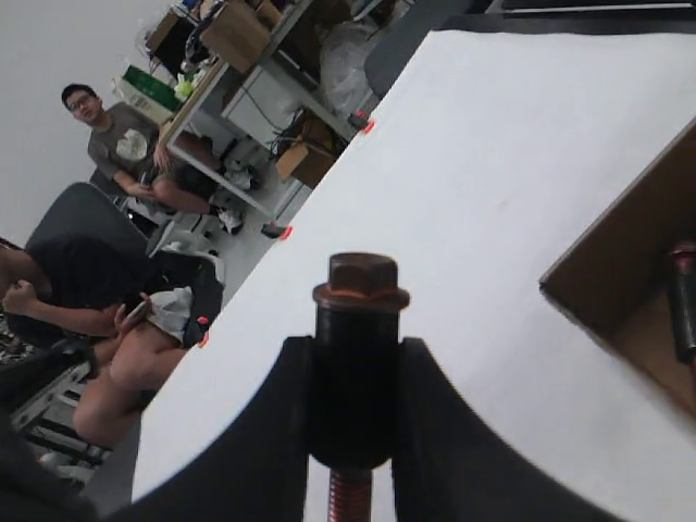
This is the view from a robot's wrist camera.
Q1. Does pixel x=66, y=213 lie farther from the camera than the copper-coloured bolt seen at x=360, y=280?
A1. Yep.

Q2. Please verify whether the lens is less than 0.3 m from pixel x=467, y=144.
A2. Nope.

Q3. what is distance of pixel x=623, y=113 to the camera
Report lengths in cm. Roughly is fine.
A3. 32 cm.

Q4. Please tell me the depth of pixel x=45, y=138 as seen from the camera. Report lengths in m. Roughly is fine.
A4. 2.75 m.

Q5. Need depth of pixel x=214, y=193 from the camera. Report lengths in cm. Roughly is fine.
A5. 290 cm.

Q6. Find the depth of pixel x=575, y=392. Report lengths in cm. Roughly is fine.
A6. 25 cm.

